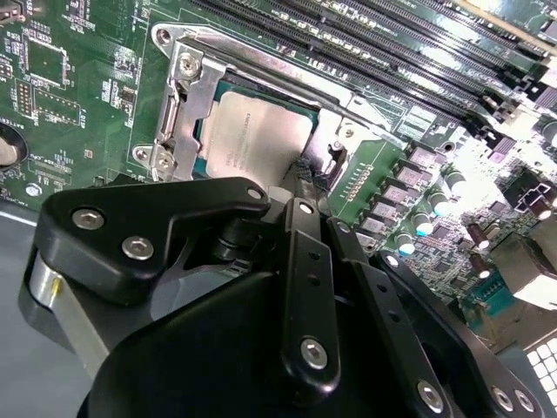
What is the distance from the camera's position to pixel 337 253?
106 millimetres

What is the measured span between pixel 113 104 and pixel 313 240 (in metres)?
0.112

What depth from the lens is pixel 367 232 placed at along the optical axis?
17.5 centimetres

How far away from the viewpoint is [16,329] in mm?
214

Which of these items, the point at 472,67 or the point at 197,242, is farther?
the point at 472,67

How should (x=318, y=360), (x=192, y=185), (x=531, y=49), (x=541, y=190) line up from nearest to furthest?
1. (x=318, y=360)
2. (x=192, y=185)
3. (x=531, y=49)
4. (x=541, y=190)

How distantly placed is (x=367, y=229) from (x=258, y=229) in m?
0.081

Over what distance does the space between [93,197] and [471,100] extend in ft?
0.445

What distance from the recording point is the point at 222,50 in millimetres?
131

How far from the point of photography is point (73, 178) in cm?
17.7

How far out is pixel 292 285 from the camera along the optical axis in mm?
77

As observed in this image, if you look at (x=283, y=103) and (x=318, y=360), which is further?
(x=283, y=103)

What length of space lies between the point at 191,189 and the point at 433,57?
0.329 feet

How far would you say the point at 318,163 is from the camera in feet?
0.498

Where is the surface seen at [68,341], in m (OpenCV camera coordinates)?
(-0.046, 0.030, 0.076)

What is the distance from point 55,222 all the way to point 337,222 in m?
0.087

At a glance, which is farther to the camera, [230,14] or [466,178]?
[466,178]

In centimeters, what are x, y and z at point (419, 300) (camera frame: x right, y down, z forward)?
(4.3, 2.8, 10.4)

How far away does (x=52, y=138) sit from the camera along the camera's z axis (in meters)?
0.163

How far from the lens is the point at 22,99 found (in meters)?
0.153

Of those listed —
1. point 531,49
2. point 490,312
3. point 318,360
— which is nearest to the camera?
point 318,360

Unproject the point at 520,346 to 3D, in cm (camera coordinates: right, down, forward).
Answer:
(12.5, 7.1, 17.5)

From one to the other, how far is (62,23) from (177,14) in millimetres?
47
